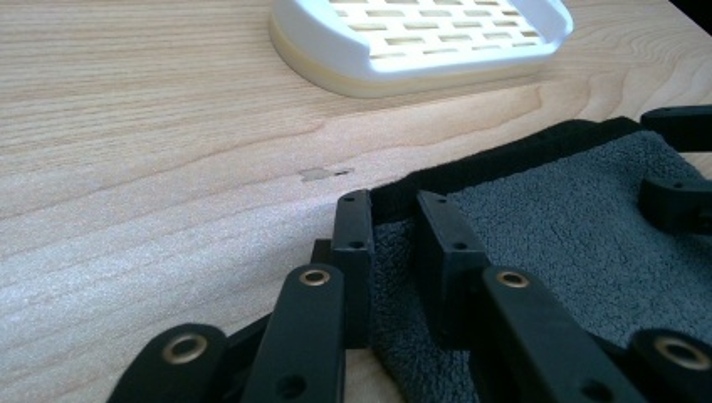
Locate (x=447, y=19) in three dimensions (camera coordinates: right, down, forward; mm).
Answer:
(46, -90, 180)

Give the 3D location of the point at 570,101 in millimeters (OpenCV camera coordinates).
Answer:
(122, -56, 204)

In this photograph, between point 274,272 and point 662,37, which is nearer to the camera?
point 274,272

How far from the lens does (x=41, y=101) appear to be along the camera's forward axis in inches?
4.05

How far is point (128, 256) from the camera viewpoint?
90mm

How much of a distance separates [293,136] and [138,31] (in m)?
0.067

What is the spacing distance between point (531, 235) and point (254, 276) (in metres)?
0.090

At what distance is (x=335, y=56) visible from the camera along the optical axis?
13.0 cm

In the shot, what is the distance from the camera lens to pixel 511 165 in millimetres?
145

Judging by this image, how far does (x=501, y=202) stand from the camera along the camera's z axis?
12.8 centimetres

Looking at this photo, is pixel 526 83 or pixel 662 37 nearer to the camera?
pixel 526 83

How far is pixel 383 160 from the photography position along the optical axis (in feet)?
0.441

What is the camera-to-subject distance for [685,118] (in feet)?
0.572

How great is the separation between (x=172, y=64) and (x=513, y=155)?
133mm

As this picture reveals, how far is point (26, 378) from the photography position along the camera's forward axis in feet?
0.238

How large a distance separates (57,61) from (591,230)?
0.189m

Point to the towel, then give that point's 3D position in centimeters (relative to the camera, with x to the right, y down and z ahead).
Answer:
(571, 219), at (8.1, 0.7, 13.4)

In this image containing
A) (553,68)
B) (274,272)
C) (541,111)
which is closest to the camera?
(274,272)
